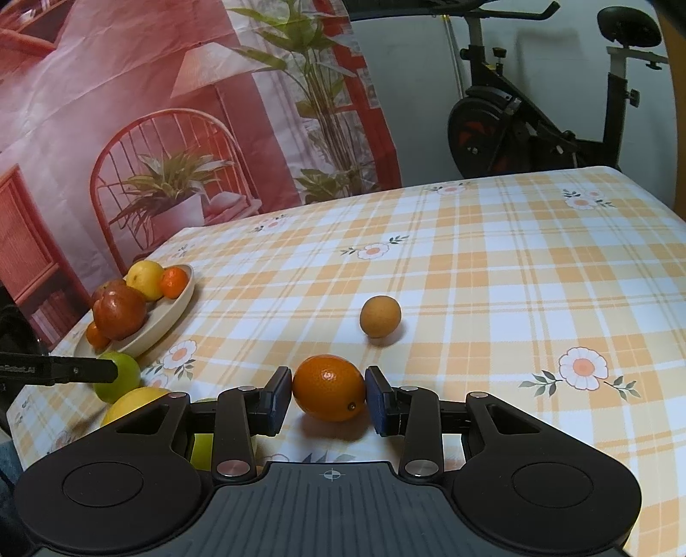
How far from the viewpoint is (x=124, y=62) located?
1.641 feet

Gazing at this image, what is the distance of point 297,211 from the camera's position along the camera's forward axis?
507 mm

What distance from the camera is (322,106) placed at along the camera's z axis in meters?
0.83

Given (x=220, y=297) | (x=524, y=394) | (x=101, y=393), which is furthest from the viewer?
(x=220, y=297)

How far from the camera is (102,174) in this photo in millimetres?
591

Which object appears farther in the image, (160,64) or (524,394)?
(160,64)

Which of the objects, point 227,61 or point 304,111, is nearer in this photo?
point 227,61

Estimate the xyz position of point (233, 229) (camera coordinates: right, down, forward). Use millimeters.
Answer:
(-169, -125, 545)

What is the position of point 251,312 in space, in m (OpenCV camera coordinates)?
(-0.072, 0.013, 0.295)

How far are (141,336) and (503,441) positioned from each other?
1.003ft

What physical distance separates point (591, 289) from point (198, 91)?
34.44 inches

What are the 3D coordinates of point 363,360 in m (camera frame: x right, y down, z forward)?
(0.022, 0.039, 0.200)

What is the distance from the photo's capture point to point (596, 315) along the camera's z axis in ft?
0.49

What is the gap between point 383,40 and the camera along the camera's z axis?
3.588ft

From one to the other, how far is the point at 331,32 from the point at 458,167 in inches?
34.62

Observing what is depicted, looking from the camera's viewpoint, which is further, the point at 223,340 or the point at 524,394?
the point at 223,340

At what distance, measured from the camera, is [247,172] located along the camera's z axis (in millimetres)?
803

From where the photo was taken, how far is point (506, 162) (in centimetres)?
104.6

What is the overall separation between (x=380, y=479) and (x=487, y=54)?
1409 millimetres

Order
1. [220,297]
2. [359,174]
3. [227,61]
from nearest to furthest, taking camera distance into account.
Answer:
[220,297], [227,61], [359,174]

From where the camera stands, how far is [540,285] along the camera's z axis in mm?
192

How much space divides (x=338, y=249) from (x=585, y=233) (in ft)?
0.83

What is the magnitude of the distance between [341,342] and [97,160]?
0.76m
